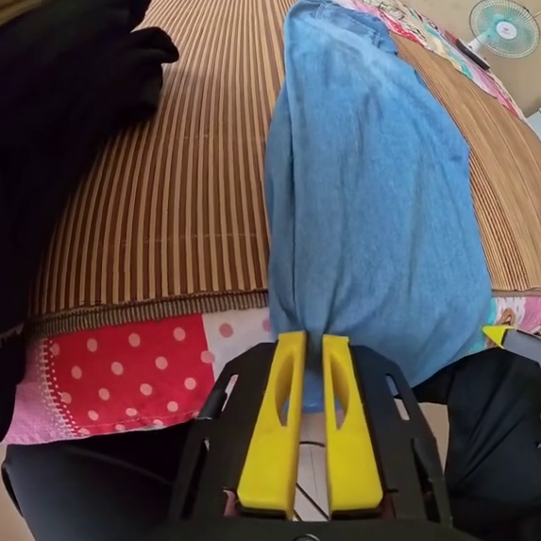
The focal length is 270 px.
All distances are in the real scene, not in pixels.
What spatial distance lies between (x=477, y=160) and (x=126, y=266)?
0.69 m

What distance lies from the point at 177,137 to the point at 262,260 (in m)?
0.17

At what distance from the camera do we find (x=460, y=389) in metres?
0.46

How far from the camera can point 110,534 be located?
0.421ft

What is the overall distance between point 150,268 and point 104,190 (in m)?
0.10

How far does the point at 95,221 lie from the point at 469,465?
0.69 meters

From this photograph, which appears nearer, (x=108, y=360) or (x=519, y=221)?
(x=108, y=360)

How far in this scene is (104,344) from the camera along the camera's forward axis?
0.610ft

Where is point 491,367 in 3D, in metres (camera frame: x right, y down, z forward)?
(0.481, 0.186, 0.420)

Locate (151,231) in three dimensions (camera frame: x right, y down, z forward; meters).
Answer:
(-0.101, -0.036, 0.222)

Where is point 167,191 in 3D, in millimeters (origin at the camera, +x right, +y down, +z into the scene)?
(-95, -76, 240)

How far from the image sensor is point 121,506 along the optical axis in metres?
0.16

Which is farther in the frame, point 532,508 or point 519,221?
point 519,221

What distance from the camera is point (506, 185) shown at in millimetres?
504

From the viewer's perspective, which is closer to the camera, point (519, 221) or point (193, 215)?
point (193, 215)

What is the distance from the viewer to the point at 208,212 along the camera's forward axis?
0.781 feet

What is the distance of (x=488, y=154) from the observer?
1.743 feet

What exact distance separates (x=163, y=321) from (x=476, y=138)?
0.80m

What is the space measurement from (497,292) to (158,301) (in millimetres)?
478

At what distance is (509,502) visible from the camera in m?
0.20

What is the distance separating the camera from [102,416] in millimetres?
179
